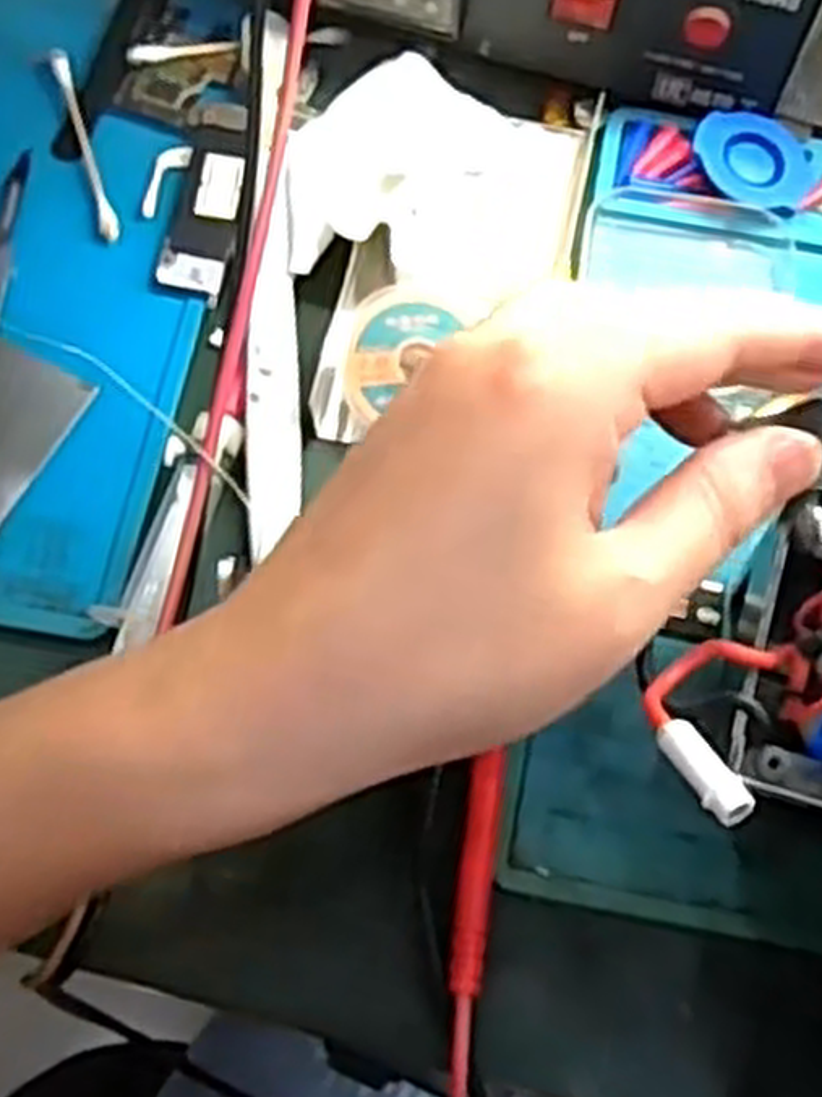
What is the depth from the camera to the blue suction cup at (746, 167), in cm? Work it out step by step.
Opposite edges: (696, 159), (811, 159)
Physical span across the view ≈ 3.5 cm
Span in the image = 811 - 696 = 115 px
Focal length ≈ 1270 px
Depth = focal length * physical span / span in the image = 1270 * 3.5 / 115 = 38.7 cm
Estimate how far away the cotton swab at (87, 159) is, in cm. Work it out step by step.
Opposite edges: (56, 49), (113, 243)
Physical span across the view ≈ 6.2 cm
Span in the image = sqrt((113 - 56)^2 + (243 - 49)^2) = 202 px
Depth = focal length * physical span / span in the image = 1270 * 6.2 / 202 = 39.0 cm
